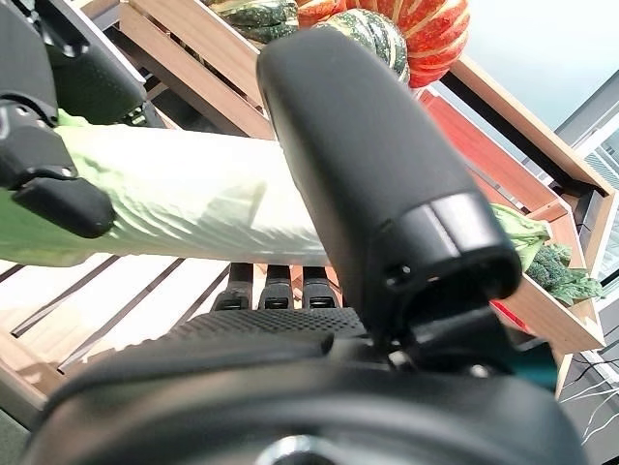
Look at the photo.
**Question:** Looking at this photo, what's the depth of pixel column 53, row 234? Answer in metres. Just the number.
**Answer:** 0.154

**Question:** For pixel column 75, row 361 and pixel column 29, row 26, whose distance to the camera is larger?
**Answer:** pixel column 75, row 361

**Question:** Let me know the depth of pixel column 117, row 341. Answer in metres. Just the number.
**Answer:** 0.406

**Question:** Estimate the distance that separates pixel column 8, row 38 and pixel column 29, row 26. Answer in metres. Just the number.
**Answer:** 0.017

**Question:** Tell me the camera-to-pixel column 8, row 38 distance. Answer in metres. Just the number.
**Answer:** 0.129

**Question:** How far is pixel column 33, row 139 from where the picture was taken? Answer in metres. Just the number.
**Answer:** 0.127

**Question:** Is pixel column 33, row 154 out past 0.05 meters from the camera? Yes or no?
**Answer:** Yes.

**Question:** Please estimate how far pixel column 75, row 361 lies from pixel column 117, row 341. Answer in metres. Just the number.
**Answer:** 0.049

